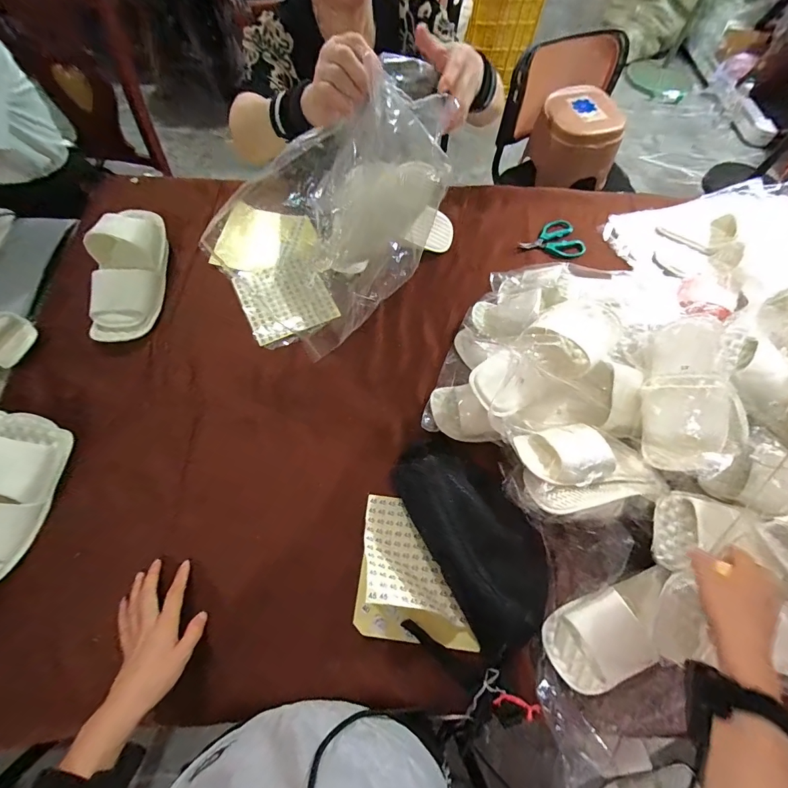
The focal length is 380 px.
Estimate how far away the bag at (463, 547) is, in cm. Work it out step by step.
Opposite edges: (417, 441), (526, 643)
Actual size parallel to the image plane ≈ 32.2 cm
Size in pixels = √((526 − 417)² + (643 − 441)²) = 230 px
Depth = focal length × actual size / size in pixels = 380 × 32.2 / 230 = 53.2 cm
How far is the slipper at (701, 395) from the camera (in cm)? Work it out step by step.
Opposite edges: (696, 315), (696, 476)
Actual size parallel to the image plane ≈ 23.3 cm
Size in pixels = 476 − 315 = 161 px
Depth = focal length × actual size / size in pixels = 380 × 23.3 / 161 = 55.0 cm
